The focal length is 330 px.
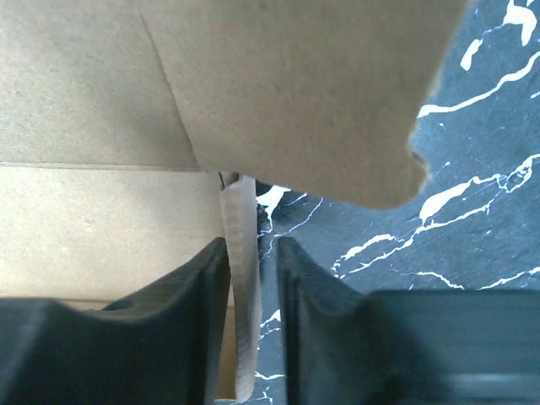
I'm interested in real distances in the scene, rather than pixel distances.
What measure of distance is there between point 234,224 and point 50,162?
96 millimetres

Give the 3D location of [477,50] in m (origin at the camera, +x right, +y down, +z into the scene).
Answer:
(0.083, -0.062, 0.132)

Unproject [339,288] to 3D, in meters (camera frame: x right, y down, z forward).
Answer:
(0.018, 0.021, 0.084)

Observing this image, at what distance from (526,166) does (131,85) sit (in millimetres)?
179

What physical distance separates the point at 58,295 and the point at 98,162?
0.086m

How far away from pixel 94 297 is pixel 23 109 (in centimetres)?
10.1

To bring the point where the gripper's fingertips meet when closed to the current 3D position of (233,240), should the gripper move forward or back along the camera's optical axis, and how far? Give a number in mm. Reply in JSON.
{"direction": "back", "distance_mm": 24}

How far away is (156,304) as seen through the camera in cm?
7.3

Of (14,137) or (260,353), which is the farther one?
(260,353)

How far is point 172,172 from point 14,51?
0.256 feet

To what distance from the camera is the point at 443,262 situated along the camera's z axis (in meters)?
0.173

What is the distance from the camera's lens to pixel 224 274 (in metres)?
0.125

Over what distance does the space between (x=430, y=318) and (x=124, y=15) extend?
14.6cm

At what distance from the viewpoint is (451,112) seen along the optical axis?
0.142 metres

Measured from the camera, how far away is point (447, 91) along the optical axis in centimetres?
13.9

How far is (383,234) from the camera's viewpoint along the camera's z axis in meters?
0.167

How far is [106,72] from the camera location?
0.444 ft

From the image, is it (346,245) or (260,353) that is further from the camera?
(260,353)

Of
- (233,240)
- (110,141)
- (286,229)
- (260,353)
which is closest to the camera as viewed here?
(233,240)

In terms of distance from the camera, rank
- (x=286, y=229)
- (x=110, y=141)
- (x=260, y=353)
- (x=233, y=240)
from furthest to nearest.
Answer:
(x=260, y=353), (x=286, y=229), (x=110, y=141), (x=233, y=240)

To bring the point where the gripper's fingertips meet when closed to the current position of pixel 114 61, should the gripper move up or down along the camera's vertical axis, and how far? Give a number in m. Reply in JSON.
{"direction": "up", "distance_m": 0.075}

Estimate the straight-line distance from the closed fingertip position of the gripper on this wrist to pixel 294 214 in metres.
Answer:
0.027

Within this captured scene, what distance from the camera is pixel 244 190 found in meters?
0.127

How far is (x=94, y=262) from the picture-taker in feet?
0.564

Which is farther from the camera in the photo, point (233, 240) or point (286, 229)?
point (286, 229)

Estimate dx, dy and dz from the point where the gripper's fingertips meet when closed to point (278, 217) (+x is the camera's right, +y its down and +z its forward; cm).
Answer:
(1.2, -1.1, 1.5)

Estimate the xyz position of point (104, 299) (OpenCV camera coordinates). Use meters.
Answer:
(-0.092, 0.052, 0.182)
